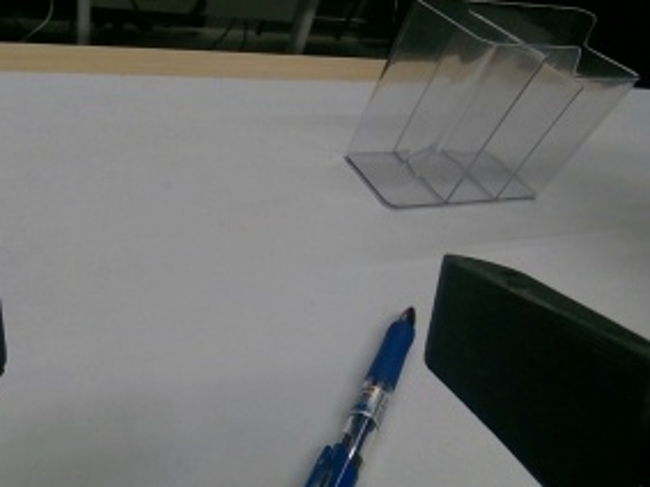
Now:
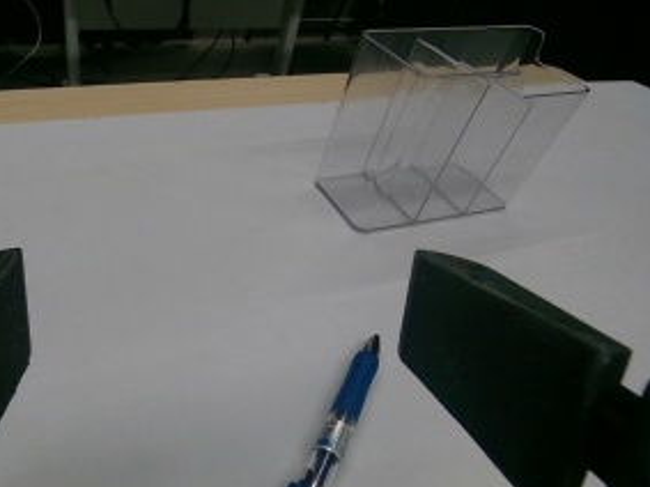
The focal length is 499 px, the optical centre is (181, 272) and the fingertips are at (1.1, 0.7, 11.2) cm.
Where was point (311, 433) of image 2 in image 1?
[345, 401]
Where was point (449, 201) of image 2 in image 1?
[481, 186]
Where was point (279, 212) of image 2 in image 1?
[308, 183]
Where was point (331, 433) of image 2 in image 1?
[369, 398]
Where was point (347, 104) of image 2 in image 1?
[386, 80]
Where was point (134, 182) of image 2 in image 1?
[161, 142]
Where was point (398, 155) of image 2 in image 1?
[433, 136]
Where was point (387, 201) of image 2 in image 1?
[419, 181]
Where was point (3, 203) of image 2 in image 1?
[24, 150]
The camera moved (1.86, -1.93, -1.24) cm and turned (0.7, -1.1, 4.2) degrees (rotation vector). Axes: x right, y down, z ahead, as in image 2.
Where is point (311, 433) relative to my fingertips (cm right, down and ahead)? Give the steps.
In image 1: (345, 401)
Lens distortion: small
Without the rotation = (345, 401) rotated by (-0.7, 1.1, -4.2) degrees = (366, 396)
Disparity in x = 366 - 311 = 55 px
Pixels from centre = 366 - 181 = 185 px
Depth = (focal length * move right - pixels from centre * move ahead) / disparity = (499 * 1.86 - 185 * (-1.24)) / 55 = (928.14 - (-229.4)) / 55 = 1157.54 / 55 = 21.0 cm
Right of the camera = (x - centre x) * depth / focal length = (311 - 181) * 21.0 / 499 = 5.5 cm
Down from the camera = (y - centre y) * depth / focal length = (433 - 272) * 21.0 / 499 = 6.8 cm
From the fingertips = (right, down, depth) - fingertips = (5.5, 6.8, 21.0) - (1.1, 0.7, 11.2) = (4.4, 6.1, 9.8) cm
If I closed now, would that point be between the fingertips? no
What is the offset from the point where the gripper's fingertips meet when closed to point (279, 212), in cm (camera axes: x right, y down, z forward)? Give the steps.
In image 1: (308, 183)
Lens distortion: small
Without the rotation = (308, 183) rotated by (-0.7, 1.1, -4.2) degrees = (311, 179)
Disparity in y = 179 - 212 = -33 px
Pixels from centre = 179 - 272 = -93 px
Depth = (focal length * move down - pixels from centre * move ahead) / disparity = (499 * (-1.93) - (-93) * (-1.24)) / (-33) = (-963.07 - 115.32) / (-33) = -1078.39 / (-33) = 32.7 cm
Right of the camera = (x - centre x) * depth / focal length = (279 - 181) * 32.7 / 499 = 6.4 cm
Down from the camera = (y - centre y) * depth / focal length = (212 - 272) * 32.7 / 499 = -3.9 cm
From the fingertips = (right, down, depth) - fingertips = (6.4, -3.9, 32.7) - (1.1, 0.7, 11.2) = (5.3, -4.6, 21.5) cm
If I closed now, would that point be between the fingertips? no
